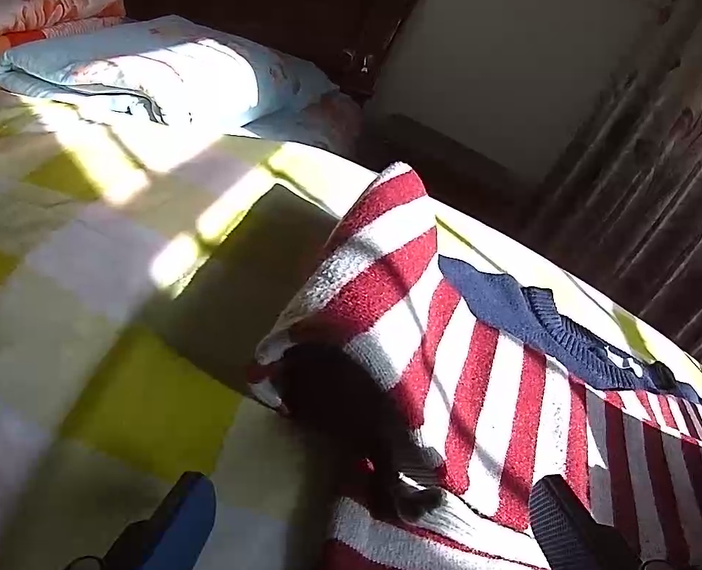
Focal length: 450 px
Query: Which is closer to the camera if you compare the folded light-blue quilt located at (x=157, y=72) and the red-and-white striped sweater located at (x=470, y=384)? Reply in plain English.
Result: The red-and-white striped sweater is in front.
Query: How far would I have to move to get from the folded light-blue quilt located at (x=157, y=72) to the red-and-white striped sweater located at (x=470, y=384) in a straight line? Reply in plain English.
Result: I'd say 28.0 in.
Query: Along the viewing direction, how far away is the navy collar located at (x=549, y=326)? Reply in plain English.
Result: It's about 11.0 in away.
